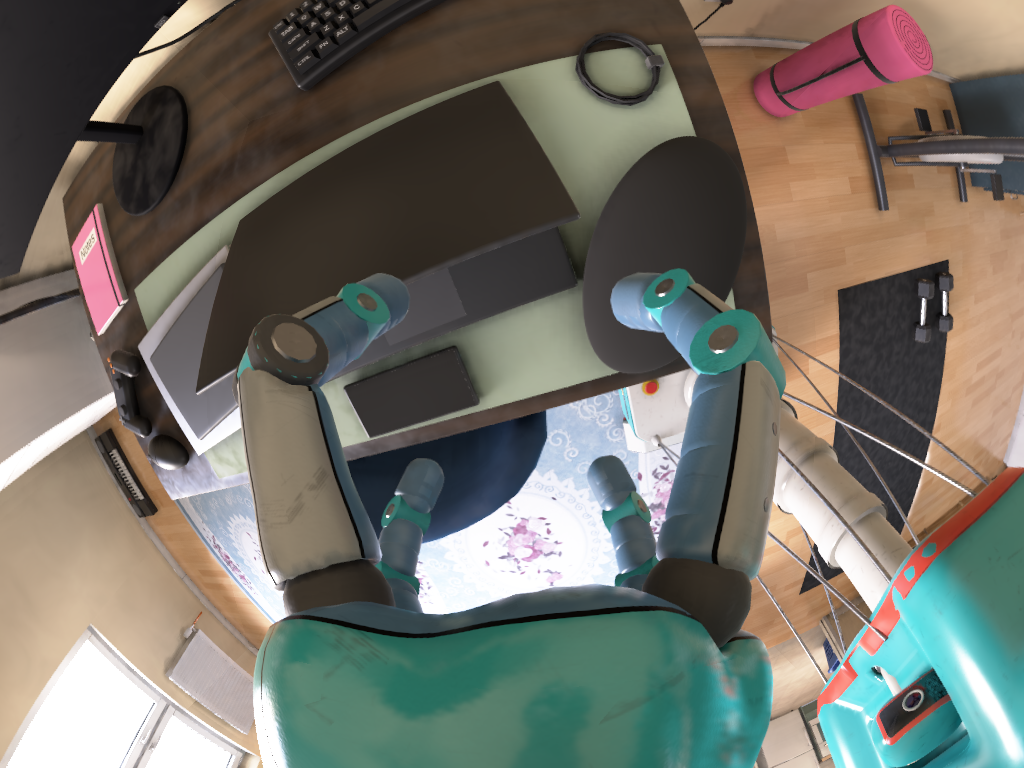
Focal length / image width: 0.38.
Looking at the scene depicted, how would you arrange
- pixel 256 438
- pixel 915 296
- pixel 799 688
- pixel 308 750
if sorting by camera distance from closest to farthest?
pixel 308 750 → pixel 256 438 → pixel 915 296 → pixel 799 688

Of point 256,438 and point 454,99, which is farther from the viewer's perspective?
point 454,99

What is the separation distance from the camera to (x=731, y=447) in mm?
48

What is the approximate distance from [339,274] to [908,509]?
9.887ft

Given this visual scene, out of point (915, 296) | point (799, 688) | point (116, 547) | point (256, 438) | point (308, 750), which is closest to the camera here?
point (308, 750)

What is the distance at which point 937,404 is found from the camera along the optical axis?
3.867 ft

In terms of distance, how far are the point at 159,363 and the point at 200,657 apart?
2792 millimetres

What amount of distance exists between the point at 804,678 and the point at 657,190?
4604mm

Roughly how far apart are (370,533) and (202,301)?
48.7 centimetres

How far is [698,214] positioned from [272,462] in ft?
1.129

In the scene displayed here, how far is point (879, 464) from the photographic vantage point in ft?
4.307

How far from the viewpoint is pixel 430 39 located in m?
0.285

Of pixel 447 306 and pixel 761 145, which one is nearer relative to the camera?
pixel 447 306

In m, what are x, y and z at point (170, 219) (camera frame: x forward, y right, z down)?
(0.352, -0.469, -0.226)

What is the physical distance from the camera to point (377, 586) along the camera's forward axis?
44 millimetres

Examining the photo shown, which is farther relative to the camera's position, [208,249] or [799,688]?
[799,688]

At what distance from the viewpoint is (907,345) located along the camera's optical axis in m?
1.088

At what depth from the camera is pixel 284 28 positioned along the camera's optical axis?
247 mm

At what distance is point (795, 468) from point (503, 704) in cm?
53.4

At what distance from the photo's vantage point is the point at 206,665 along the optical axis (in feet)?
5.200

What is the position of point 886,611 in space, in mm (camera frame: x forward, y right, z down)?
(204, 368, 223)

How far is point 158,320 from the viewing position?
383 millimetres

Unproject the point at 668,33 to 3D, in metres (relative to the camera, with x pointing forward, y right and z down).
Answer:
(0.270, 0.167, -0.373)
